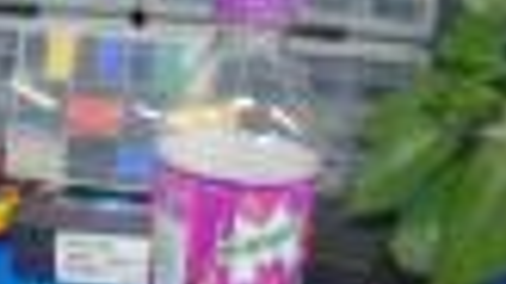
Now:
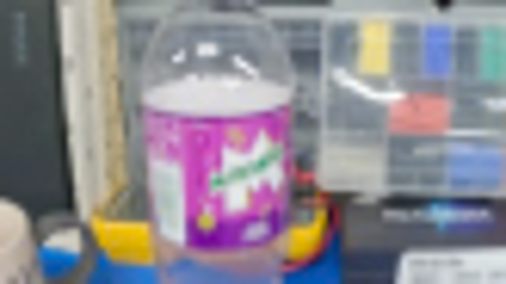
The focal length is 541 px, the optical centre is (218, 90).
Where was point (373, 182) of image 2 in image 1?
[52, 172]
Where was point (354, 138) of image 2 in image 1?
[39, 134]
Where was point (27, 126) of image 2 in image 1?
out of view
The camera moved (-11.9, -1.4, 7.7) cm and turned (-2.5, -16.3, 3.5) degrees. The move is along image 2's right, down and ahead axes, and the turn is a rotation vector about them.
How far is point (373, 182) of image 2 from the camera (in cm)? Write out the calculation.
Same point in image 1: (52, 172)
Lens distortion: too large to triangulate
Depth ≈ 37.9 cm
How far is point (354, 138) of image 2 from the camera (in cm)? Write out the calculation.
Same point in image 1: (39, 134)
Lens distortion: too large to triangulate
Depth ≈ 38.2 cm
